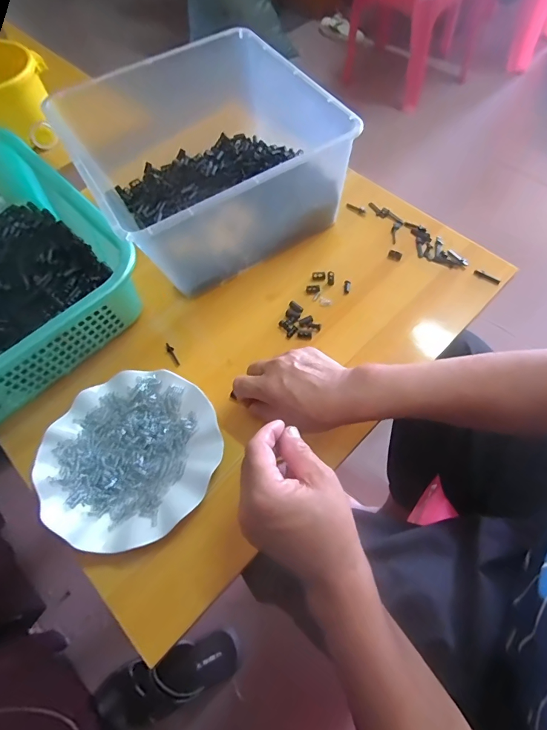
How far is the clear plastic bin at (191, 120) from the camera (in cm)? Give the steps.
Edges: (112, 227), (349, 108)
Actual size ~ 36.3 cm
Size in pixels = sqrt((349 - 112)**2 + (227 - 108)**2) = 265 px
Focal length ~ 390 px
Depth = focal length * actual size / size in pixels = 390 * 36.3 / 265 = 53.4 cm
